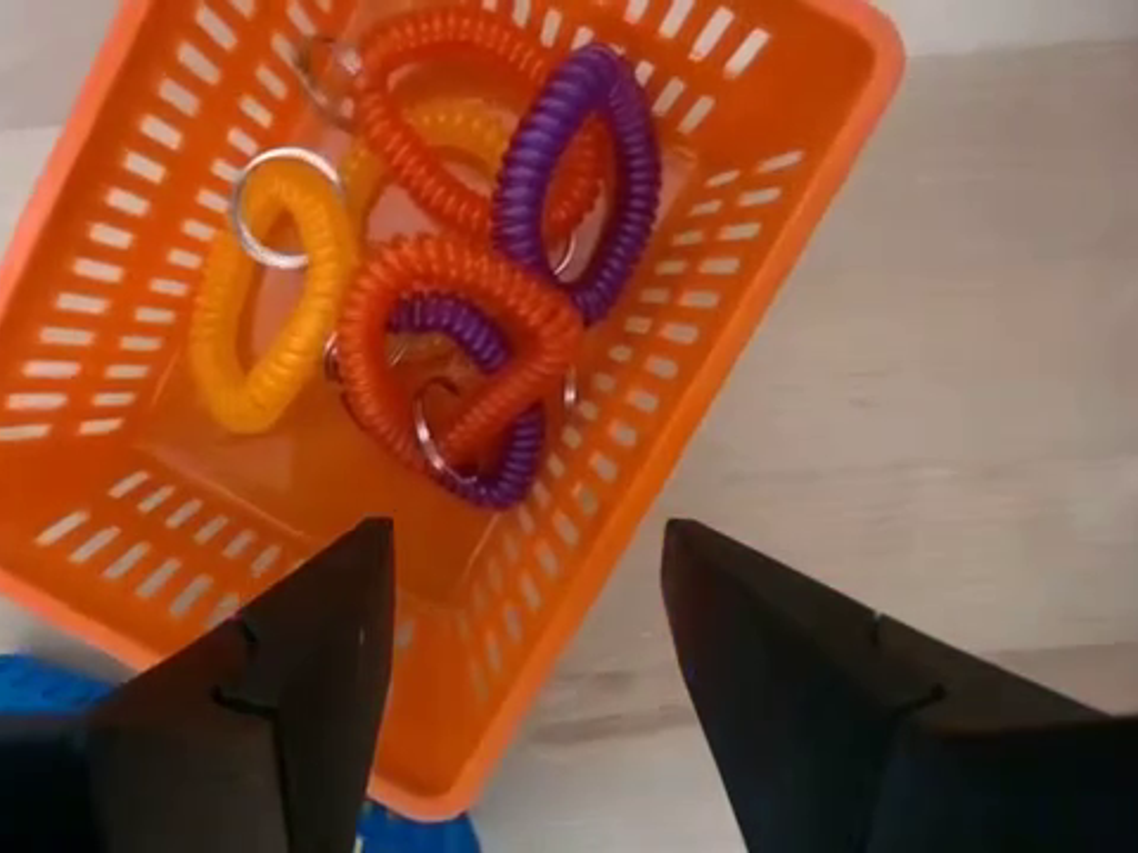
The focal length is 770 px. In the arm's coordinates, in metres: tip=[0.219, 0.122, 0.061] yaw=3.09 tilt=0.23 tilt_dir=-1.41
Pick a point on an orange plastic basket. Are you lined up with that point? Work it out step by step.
Orange plastic basket: at (124, 517)
Where the gripper would land: (528, 479)
Gap right in the image ≈ -0.086 m
Gap up in the image ≈ -0.009 m
Image right, in the arm's axes = (cos(yaw), sin(yaw)) = (cos(3.09), sin(3.09)) = (-0.999, 0.052)
Image up, in the arm's axes = (-sin(yaw), cos(yaw)) = (-0.052, -0.999)
Move = gap right · image right + gap up · image up = -0.086 · (-0.999, 0.052) + (-0.009) · (-0.052, -0.999) = (0.086, 0.005) m
New position = tip + move = (0.219, 0.122) + (0.086, 0.005) = (0.305, 0.127) m
Length of the move = √(0.086² + 0.005²) = 0.086 m
Lined up (within 0.02 m)? 0.086 ≥ 0.02, so no
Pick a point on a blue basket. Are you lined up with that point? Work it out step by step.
Blue basket: at (13, 683)
Where the gripper would land: (528, 479)
Gap right in the image ≈ -0.118 m
Gap up in the image ≈ -0.052 m
Image right, in the arm's axes = (cos(yaw), sin(yaw)) = (cos(3.09), sin(3.09)) = (-0.999, 0.052)
Image up, in the arm's axes = (-sin(yaw), cos(yaw)) = (-0.052, -0.999)
Move = gap right · image right + gap up · image up = -0.118 · (-0.999, 0.052) + (-0.052) · (-0.052, -0.999) = (0.121, 0.046) m
New position = tip + move = (0.219, 0.122) + (0.121, 0.046) = (0.340, 0.168) m
Length of the move = √(0.121² + 0.046²) = 0.129 m
Lined up (within 0.02 m)? 0.129 ≥ 0.02, so no
